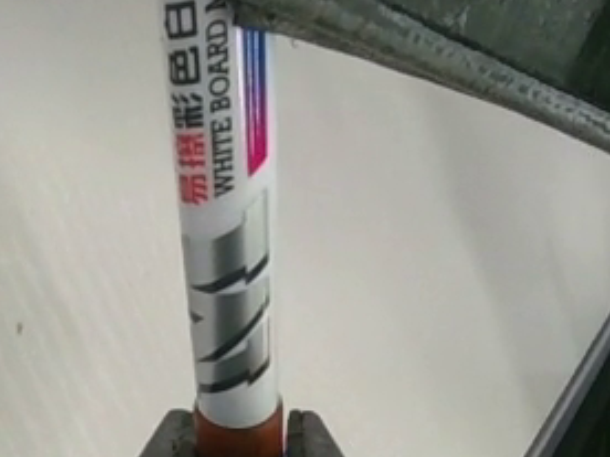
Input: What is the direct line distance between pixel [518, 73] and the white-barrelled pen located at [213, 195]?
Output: 31 millimeters
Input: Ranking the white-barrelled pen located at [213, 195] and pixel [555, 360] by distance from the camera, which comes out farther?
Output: pixel [555, 360]
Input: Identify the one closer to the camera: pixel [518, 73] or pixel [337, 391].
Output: pixel [518, 73]
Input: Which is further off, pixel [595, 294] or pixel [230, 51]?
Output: pixel [595, 294]
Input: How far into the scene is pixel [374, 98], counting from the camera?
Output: 317 millimeters
